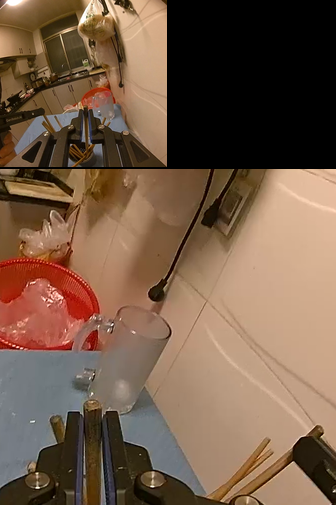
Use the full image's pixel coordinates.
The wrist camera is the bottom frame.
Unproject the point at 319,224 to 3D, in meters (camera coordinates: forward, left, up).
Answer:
(0.392, -0.233, 0.159)

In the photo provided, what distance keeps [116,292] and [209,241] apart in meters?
0.373

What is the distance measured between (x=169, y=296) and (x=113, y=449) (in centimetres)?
59.6

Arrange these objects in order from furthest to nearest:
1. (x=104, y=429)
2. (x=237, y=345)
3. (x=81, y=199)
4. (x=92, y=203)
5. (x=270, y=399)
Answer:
(x=81, y=199) → (x=92, y=203) → (x=237, y=345) → (x=270, y=399) → (x=104, y=429)

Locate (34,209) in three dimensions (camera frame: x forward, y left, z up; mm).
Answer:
(1136, 537, 555)

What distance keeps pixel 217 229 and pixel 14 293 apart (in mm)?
569

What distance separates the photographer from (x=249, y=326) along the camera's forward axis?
504mm

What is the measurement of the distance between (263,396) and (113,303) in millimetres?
541

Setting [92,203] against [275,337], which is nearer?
[275,337]

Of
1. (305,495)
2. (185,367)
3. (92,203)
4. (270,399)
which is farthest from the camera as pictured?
(92,203)

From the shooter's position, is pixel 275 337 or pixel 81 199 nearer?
pixel 275 337

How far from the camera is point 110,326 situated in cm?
40.4

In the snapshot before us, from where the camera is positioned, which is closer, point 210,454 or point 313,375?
point 313,375

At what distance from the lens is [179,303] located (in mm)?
648

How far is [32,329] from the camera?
607mm

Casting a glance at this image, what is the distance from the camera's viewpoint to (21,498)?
0.064 m

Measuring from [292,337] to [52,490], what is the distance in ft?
1.409

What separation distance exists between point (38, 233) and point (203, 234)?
2.509 feet

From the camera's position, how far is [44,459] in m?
0.085

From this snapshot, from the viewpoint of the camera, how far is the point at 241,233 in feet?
1.679

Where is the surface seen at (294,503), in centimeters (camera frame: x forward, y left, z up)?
(39.5, -21.1, -24.5)

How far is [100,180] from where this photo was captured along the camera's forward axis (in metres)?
0.864

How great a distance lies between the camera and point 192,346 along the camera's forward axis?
0.609m
